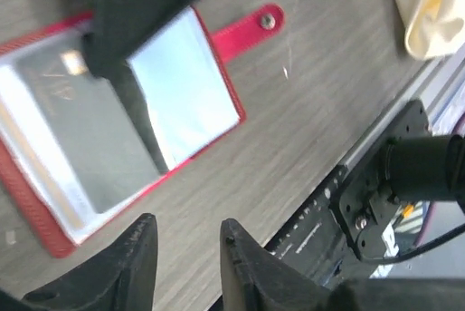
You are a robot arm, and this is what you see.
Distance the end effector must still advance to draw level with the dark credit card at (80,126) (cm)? around 7 centimeters
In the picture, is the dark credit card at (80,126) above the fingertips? yes
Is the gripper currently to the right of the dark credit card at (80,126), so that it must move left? yes
